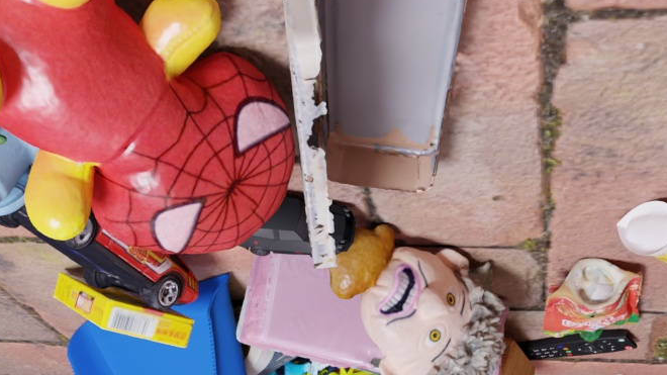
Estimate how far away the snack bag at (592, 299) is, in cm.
80.1
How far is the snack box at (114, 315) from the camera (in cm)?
80.4
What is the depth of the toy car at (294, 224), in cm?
67.6
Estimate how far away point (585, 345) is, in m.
0.905
